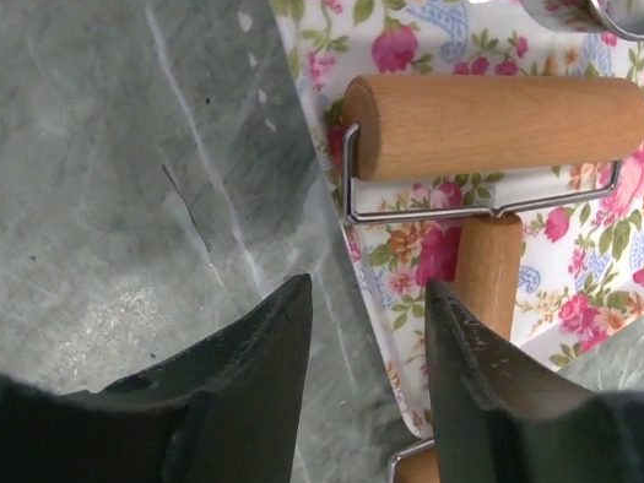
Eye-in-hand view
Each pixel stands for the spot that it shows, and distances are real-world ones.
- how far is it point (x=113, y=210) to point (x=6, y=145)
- Looks like 3 centimetres.
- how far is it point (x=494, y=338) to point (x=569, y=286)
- Looks like 16 centimetres.
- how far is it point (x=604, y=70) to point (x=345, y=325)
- Looks like 14 centimetres.
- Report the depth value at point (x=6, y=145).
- It's roughly 14 centimetres from the lens.
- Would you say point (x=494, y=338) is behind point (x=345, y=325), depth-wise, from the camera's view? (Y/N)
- N
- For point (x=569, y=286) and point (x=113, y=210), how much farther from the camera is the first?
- Depth difference is 8 centimetres.
